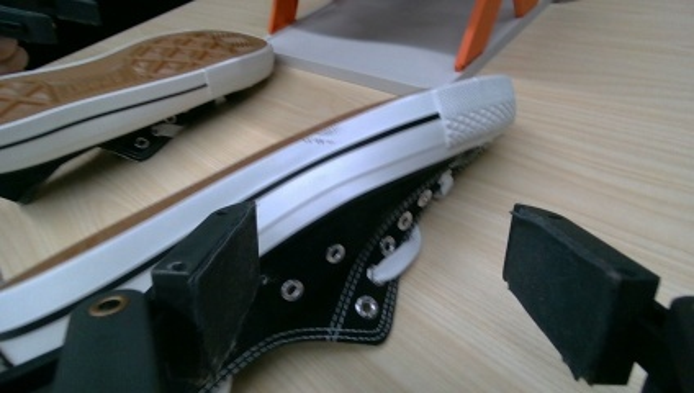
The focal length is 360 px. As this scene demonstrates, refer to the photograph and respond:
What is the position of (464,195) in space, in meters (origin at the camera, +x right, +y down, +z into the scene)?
(0.066, 0.000, 0.201)

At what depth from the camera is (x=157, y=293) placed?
2.46 inches

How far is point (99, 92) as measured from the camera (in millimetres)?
244

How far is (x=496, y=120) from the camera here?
173 millimetres

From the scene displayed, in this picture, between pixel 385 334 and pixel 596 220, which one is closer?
pixel 385 334

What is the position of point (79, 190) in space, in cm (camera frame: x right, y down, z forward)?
(-21.0, -0.4, 27.7)

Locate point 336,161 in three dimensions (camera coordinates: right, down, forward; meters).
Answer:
(-0.004, -0.014, 0.142)

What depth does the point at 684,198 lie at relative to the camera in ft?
0.565

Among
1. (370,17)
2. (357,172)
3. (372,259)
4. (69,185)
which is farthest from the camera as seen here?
(370,17)

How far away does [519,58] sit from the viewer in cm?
29.4

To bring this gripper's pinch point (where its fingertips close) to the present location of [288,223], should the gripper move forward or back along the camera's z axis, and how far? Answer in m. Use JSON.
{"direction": "forward", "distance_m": 0.021}

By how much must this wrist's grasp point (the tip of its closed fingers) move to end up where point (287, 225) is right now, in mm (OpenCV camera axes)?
(-31, 4, 20)

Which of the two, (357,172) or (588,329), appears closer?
(588,329)

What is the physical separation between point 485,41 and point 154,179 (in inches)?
10.98

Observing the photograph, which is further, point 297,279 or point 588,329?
point 297,279

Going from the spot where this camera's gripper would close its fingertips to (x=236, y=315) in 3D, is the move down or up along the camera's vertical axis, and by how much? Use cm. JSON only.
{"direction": "down", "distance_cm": 2.0}

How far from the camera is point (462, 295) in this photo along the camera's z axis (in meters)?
0.160

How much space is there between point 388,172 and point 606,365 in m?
0.096

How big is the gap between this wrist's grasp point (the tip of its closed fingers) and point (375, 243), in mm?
56

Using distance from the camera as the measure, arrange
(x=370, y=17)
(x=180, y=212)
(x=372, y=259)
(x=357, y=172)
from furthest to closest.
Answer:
(x=370, y=17), (x=372, y=259), (x=357, y=172), (x=180, y=212)

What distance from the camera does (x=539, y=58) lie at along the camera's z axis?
288 mm

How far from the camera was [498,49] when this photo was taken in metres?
0.304

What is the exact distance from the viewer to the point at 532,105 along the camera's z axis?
246 millimetres

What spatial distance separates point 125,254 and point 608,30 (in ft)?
1.251

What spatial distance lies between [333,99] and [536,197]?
0.180 metres

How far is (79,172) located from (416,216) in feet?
0.934

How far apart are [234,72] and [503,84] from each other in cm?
21.0
